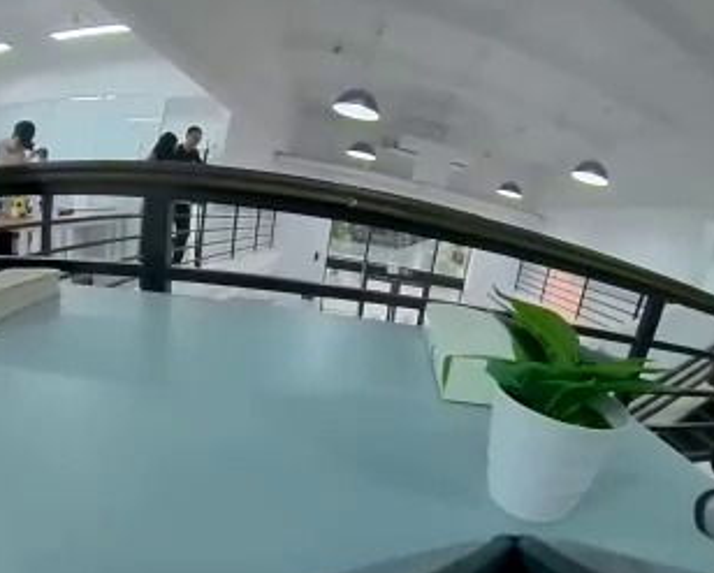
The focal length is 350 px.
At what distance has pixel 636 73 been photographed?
9.897 feet

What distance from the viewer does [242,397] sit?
37.6 cm

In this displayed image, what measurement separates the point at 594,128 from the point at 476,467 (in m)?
6.060

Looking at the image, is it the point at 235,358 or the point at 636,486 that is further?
the point at 235,358

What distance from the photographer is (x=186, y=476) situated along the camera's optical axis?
0.249 metres

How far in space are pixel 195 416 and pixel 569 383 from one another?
33.0cm

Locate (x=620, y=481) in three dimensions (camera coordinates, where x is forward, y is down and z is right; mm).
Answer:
(239, 190, 247)

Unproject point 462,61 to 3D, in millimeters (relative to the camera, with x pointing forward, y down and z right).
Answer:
(4391, -3089, 1160)

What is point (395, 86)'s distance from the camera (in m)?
5.619

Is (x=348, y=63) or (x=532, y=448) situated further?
(x=348, y=63)

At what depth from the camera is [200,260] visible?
15.398ft

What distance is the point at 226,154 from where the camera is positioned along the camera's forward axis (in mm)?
5430

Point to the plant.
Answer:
(552,407)

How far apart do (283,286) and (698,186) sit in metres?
5.046

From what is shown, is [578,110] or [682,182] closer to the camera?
[682,182]

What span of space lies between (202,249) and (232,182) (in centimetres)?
443.0

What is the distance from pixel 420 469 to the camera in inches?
10.65

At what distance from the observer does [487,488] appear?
241 millimetres
